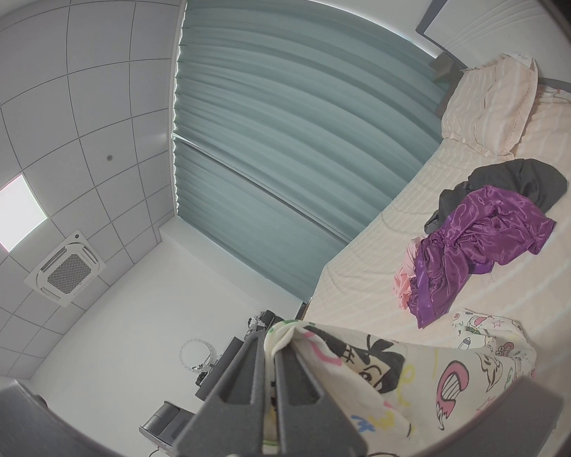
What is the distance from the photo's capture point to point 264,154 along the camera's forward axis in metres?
1.78

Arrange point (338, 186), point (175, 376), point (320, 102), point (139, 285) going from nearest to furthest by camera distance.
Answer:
point (320, 102) < point (338, 186) < point (175, 376) < point (139, 285)

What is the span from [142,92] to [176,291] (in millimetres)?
2906

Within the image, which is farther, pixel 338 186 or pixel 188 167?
pixel 188 167

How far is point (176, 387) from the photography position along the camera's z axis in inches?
70.82

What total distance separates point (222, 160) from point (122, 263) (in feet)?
7.96

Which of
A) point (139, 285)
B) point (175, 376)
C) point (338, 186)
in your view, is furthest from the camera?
point (139, 285)

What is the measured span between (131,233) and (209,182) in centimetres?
152.5

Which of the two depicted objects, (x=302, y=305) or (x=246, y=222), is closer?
(x=246, y=222)

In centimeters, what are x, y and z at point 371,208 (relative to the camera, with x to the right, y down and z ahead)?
(81.3, -19.7, 166.5)

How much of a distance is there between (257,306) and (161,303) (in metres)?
1.62

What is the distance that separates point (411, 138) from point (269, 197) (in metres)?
1.50

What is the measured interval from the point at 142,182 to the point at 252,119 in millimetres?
1755

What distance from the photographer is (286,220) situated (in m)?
2.19

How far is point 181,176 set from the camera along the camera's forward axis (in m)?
2.50

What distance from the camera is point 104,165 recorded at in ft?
4.48

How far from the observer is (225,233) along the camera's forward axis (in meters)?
2.86

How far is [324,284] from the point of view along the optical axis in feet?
5.09

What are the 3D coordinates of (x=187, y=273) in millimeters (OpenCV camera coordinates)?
(-1733, 794, 2878)

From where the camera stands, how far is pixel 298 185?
1.85 meters

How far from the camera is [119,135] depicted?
4.445 ft

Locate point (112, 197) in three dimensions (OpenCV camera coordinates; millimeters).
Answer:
(-2115, -429, 1646)

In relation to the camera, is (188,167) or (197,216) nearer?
(188,167)
